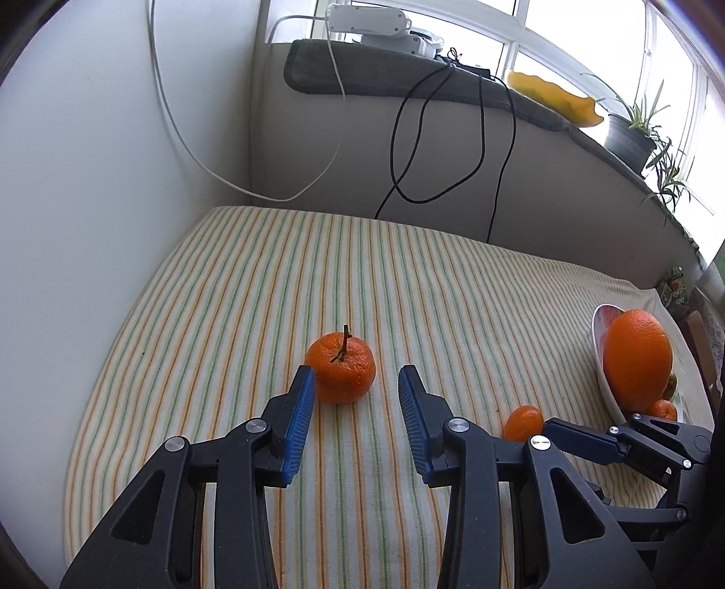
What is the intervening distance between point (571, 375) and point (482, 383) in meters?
0.098

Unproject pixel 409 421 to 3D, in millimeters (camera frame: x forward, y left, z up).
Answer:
(93, -19, -44)

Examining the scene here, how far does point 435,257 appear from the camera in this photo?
9.84 inches

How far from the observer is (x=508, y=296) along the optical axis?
23.0cm

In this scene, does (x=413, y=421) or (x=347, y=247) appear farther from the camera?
(x=347, y=247)

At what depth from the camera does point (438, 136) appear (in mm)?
317

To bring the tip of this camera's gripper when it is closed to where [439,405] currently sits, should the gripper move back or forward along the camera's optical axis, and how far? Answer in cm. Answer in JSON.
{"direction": "back", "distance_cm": 4.0}

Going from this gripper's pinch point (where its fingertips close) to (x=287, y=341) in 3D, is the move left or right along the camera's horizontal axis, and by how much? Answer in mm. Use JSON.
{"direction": "left", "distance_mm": 43}

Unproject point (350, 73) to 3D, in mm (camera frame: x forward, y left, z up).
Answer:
(271, 8, 294)

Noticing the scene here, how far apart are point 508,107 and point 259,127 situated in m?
0.359

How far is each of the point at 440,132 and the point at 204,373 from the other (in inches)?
14.91

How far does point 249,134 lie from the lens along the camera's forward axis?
13.08 inches

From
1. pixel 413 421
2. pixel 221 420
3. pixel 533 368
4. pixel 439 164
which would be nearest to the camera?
pixel 413 421

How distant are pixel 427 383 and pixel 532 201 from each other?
40.8 centimetres

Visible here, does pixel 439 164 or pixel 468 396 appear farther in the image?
pixel 439 164

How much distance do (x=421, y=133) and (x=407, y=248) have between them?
0.191m

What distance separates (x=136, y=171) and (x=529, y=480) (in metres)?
0.261

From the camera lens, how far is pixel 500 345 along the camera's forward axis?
0.619 ft

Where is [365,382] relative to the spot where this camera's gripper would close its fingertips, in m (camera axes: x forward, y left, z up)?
(0.005, -0.005, -0.006)

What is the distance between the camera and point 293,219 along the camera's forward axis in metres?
0.258

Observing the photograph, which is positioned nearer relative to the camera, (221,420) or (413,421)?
(413,421)

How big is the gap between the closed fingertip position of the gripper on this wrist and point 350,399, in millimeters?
17

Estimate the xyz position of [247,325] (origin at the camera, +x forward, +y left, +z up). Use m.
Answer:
(0.169, 0.070, -0.016)

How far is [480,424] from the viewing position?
5.69 inches

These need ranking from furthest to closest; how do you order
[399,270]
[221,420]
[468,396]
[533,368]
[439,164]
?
1. [439,164]
2. [399,270]
3. [533,368]
4. [468,396]
5. [221,420]

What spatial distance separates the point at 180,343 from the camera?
0.488ft

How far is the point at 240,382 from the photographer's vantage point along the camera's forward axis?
0.141 m
